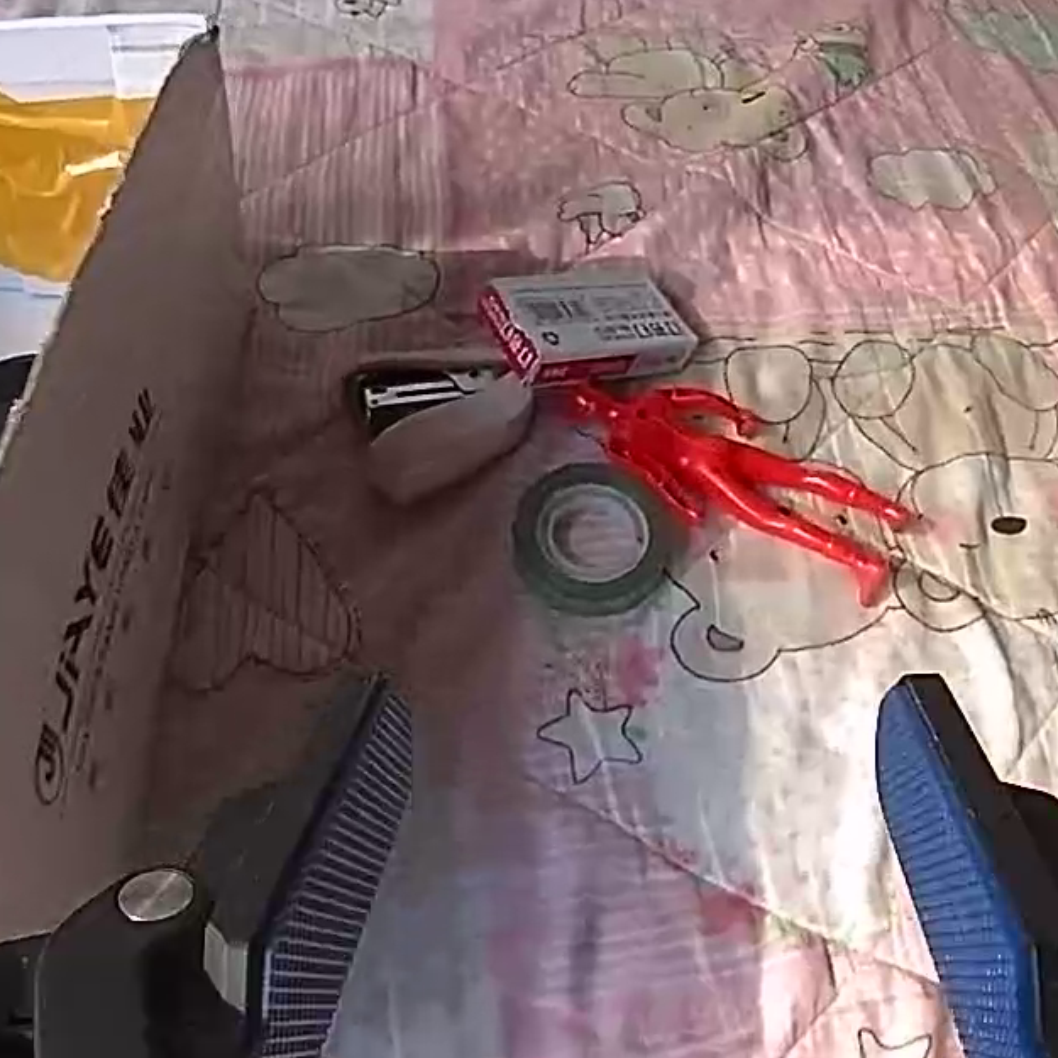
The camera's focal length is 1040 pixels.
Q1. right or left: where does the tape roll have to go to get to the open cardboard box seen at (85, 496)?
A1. Left

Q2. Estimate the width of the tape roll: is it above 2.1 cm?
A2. Yes

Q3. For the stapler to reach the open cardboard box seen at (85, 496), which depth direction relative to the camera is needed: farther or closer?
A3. Closer

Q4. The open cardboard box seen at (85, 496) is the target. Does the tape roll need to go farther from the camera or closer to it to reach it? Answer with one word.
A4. Closer

